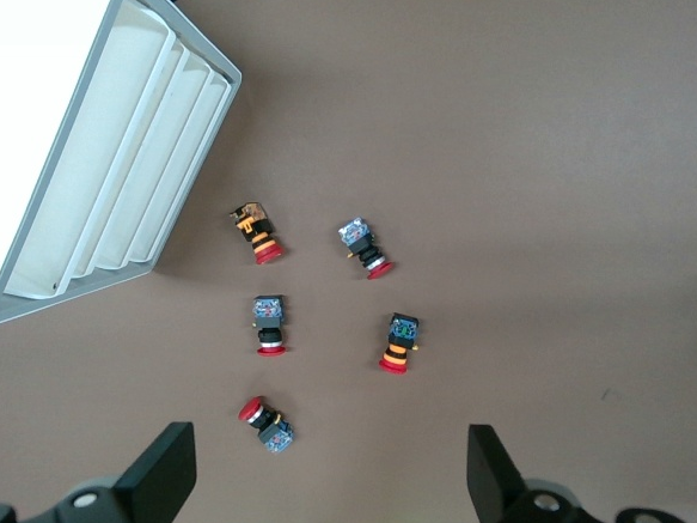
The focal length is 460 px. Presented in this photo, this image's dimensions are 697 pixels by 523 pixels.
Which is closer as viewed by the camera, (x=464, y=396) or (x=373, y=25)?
(x=373, y=25)

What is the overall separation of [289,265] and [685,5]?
1.930ft

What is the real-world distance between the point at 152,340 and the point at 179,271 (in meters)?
0.108

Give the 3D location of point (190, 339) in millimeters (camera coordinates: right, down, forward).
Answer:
(-220, 108, 646)

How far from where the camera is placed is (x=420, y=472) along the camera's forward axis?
2.167 feet

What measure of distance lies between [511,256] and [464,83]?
231 millimetres

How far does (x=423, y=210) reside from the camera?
609mm

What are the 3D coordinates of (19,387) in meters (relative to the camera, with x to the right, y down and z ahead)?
(-0.472, 0.180, 0.666)

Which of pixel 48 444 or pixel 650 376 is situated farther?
pixel 48 444

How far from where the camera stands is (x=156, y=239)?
1.988 feet

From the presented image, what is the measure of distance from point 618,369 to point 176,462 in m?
0.659

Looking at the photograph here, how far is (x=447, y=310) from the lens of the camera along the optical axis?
627mm

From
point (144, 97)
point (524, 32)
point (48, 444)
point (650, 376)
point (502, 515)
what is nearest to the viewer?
point (502, 515)

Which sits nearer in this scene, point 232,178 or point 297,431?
point 232,178

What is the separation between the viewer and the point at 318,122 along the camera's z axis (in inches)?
23.59

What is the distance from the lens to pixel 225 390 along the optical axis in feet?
2.149

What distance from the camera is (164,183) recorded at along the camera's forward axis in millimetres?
555

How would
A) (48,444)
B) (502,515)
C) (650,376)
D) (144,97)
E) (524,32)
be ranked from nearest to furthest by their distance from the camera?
(502,515), (144,97), (524,32), (650,376), (48,444)

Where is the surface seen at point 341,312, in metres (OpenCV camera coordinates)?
(-0.010, 0.070, 0.632)

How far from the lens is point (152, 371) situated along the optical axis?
2.150 ft

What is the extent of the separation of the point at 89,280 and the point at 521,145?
0.532 meters

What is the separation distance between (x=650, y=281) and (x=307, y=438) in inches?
20.54

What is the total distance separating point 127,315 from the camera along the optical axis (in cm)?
64.5
